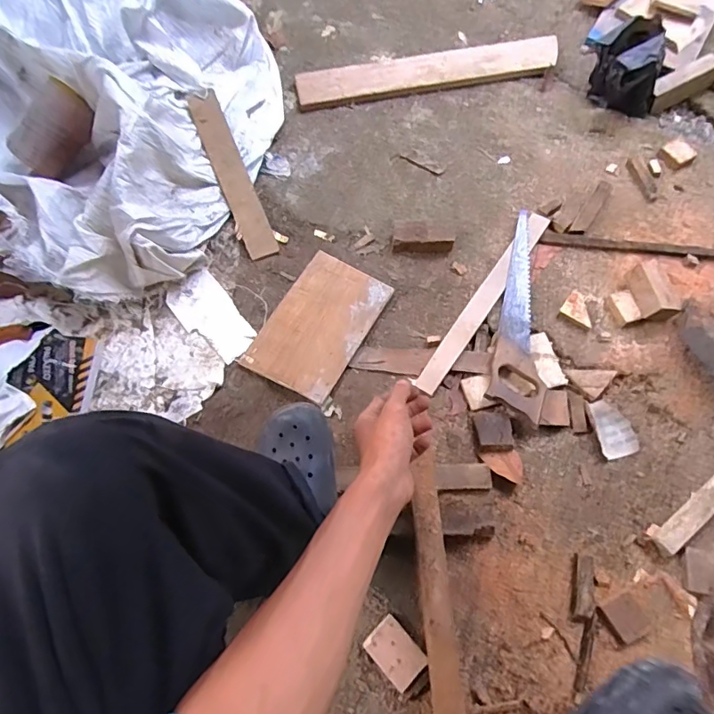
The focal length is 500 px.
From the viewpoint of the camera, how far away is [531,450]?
2.721ft

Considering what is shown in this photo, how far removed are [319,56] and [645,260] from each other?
88.9 cm

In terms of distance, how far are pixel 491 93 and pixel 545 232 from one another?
0.416 metres

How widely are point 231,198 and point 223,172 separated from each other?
0.225 ft

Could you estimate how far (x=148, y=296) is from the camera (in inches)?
37.40

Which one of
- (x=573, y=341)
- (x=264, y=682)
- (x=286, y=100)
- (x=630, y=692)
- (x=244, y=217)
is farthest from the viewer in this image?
(x=286, y=100)

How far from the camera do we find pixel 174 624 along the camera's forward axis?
0.321 metres

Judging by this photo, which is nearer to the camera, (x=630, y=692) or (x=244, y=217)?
(x=630, y=692)

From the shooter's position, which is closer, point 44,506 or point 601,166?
point 44,506

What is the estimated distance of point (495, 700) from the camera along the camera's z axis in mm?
684

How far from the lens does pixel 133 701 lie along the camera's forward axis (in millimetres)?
291

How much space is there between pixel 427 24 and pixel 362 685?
1.435 meters

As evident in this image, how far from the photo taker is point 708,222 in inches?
38.78

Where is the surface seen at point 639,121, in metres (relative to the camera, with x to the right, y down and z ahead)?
(0.635, -0.529, 1.122)

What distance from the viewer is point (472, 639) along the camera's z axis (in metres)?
0.715

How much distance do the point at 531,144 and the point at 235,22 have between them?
0.731 m

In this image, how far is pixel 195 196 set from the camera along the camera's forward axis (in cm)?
100.7

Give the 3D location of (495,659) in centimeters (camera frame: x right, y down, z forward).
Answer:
(19.5, 42.6, 70.4)

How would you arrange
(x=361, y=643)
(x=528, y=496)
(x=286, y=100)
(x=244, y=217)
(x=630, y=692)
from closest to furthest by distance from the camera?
(x=630, y=692)
(x=361, y=643)
(x=528, y=496)
(x=244, y=217)
(x=286, y=100)

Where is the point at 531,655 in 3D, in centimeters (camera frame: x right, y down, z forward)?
(24.6, 42.1, 70.4)

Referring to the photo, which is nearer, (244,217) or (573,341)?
(573,341)

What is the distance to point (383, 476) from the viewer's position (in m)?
0.440

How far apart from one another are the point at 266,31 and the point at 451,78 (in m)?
0.495
